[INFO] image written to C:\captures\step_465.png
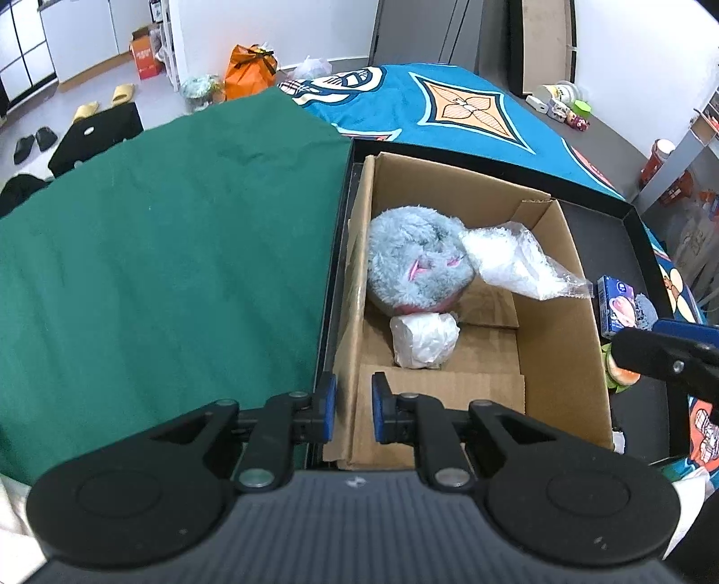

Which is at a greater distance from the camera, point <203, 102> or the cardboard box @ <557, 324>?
point <203, 102>
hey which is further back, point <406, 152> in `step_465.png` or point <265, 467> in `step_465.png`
point <406, 152> in `step_465.png`
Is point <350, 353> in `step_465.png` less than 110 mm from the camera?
no
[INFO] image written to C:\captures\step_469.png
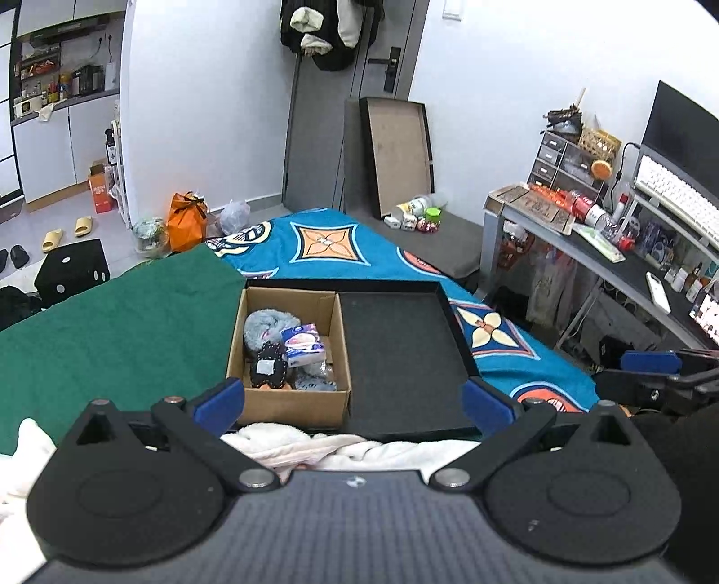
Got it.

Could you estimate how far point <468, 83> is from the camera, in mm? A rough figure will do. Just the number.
974
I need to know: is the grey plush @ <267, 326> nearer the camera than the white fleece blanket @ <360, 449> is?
no
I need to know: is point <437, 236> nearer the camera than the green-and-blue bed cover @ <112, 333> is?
no
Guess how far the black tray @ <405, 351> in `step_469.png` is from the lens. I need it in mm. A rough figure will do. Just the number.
597
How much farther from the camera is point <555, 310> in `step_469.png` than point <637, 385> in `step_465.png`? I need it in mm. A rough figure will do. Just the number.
657
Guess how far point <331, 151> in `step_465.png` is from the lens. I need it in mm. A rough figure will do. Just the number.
370
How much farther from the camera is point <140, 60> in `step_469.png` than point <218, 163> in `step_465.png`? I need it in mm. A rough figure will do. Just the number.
602
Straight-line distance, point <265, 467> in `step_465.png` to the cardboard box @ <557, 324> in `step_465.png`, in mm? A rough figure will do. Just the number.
224
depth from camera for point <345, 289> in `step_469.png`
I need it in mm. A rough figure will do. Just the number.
695
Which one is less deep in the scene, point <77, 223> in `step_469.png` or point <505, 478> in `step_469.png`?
point <505, 478> in `step_469.png`
